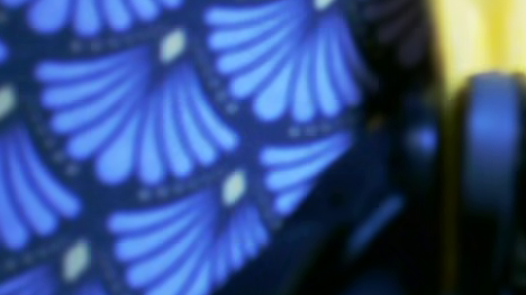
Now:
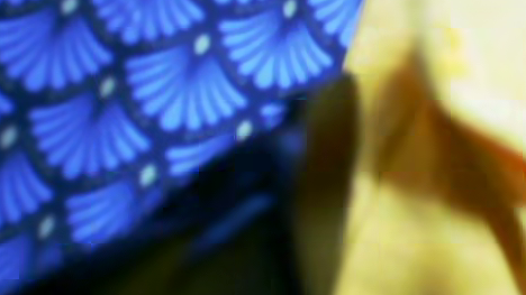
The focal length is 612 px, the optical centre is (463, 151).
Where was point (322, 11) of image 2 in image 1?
out of view
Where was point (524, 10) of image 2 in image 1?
out of view
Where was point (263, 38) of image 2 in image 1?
out of view
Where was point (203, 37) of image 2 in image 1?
out of view
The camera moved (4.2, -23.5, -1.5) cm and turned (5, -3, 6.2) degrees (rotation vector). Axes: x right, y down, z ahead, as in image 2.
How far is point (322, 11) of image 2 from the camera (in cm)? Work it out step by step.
Match in image 1: out of view, so can't triangulate
Depth by eye ≈ 18.4 cm
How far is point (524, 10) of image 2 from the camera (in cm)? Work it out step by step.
Match in image 1: out of view, so can't triangulate
Depth by eye ≈ 19.7 cm
